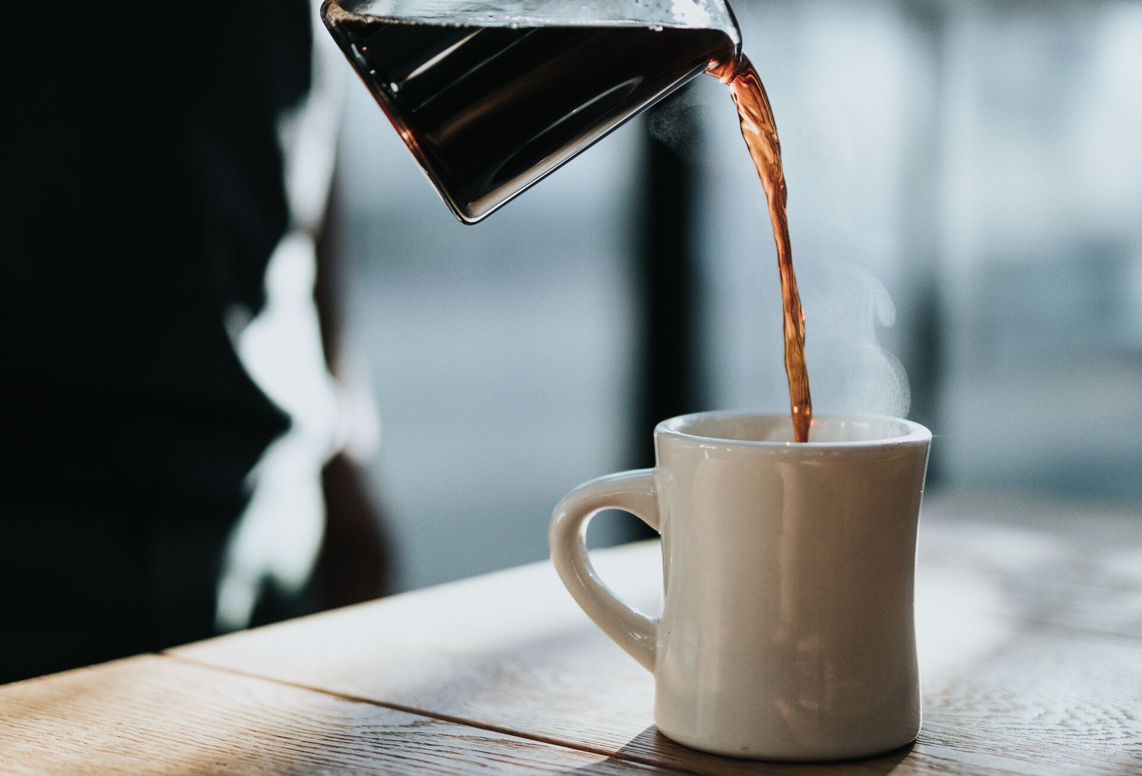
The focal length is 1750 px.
> From the camera, how far is the pouring stream of coffee near [775, 196]? Report lengths in meters. Answer in JSON.
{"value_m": 0.547}
> What would a ruler say the mug rim is, lengthwise? Report lengths in meters. Answer in JSON.
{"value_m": 0.084}
> How far should the jaws open to grab the mug handle? Report lengths in meters. Answer in JSON.
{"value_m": 0.034}
> To pick up the white ceramic mug near [771, 581], how wide is it across? Report lengths in meters. Answer in JSON.
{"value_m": 0.093}
> From where this photo was taken, how far away is the mug rim? Report lengths in meters. Answer in JSON.
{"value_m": 0.493}
> What does the mug handle measure lengthwise? Report lengths in meters. Answer in JSON.
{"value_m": 0.061}
